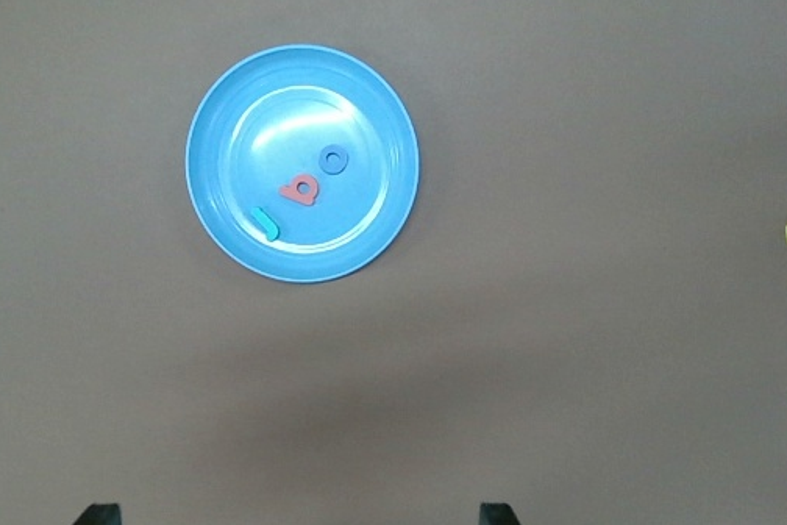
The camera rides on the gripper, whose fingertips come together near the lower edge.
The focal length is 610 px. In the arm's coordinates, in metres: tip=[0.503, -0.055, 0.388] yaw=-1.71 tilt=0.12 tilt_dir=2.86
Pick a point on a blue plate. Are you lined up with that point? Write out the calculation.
Blue plate: at (302, 149)
Where the gripper would land: (336, 271)
Gap right in the picture ≈ -0.028 m
Gap up in the picture ≈ 0.105 m
Picture right, in the arm's axes = (cos(yaw), sin(yaw)) = (cos(-1.71), sin(-1.71)) = (-0.139, -0.990)
Picture up, in the arm's axes = (-sin(yaw), cos(yaw)) = (0.990, -0.139)
Move = gap right × picture right + gap up × picture up = -0.028 × (-0.139, -0.990) + 0.105 × (0.990, -0.139) = (0.108, 0.013) m
Target = tip + move = (0.503, -0.055) + (0.108, 0.013) = (0.611, -0.042) m
Distance to move = √(0.108² + 0.013²) = 0.109 m
Lined up (within 0.02 m)? 0.109 ≥ 0.02, so no
